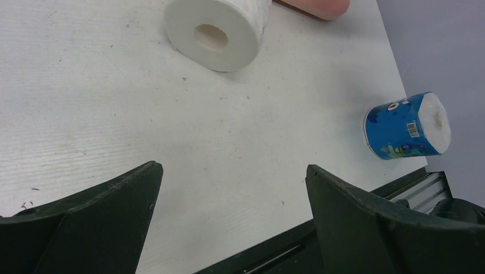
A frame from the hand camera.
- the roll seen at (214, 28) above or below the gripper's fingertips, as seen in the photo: above
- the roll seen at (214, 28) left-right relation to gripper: left
